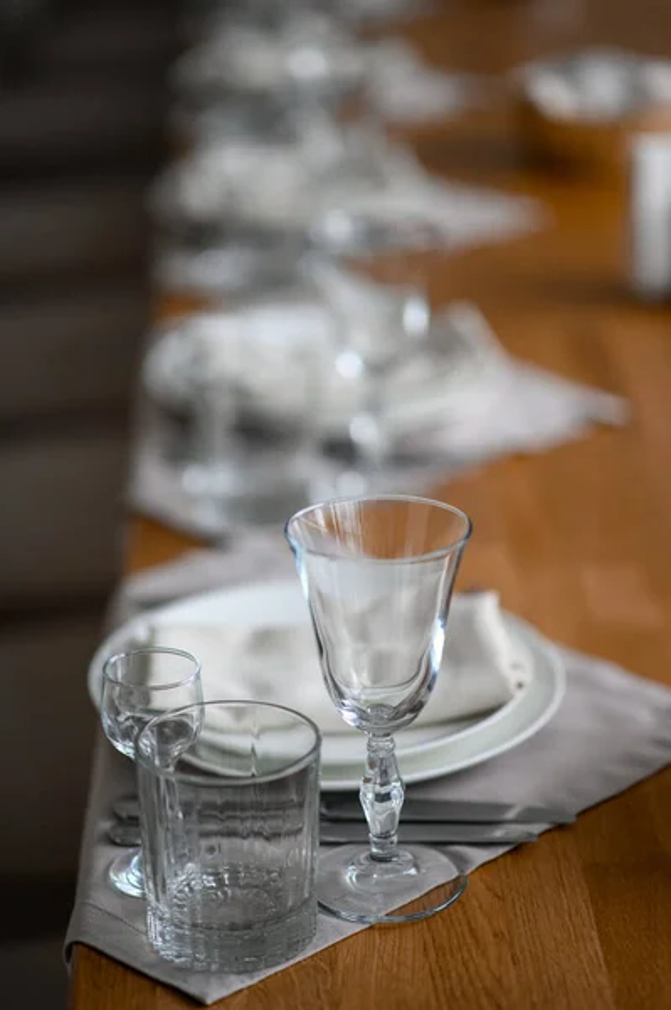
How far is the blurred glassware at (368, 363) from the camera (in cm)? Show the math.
Edges: (338, 261), (359, 486)
True size ≈ 14.9 cm
Size in pixels = √((359 - 338)² + (486 - 261)²) = 226 px
Focal length ≈ 2810 px
Distance = focal length · true size / size in pixels = 2810 · 14.9 / 226 = 185.3 cm
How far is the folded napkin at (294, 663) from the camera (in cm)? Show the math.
Edges: (152, 644), (501, 615)
True size ≈ 18.1 cm
Size in pixels = √((501 - 152)² + (644 - 615)²) = 350 px
Distance = focal length · true size / size in pixels = 2810 · 18.1 / 350 = 145.3 cm
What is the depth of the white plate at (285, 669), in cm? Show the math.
Edges: (89, 669), (561, 702)
True size ≈ 23.9 cm
Size in pixels = √((561 - 89)² + (702 - 669)²) = 473 px
Distance = focal length · true size / size in pixels = 2810 · 23.9 / 473 = 142.0 cm
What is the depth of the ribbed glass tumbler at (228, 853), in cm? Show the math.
Edges: (228, 699), (228, 974)
True size ≈ 12.1 cm
Size in pixels = 974 - 699 = 275 px
Distance = focal length · true size / size in pixels = 2810 · 12.1 / 275 = 123.6 cm
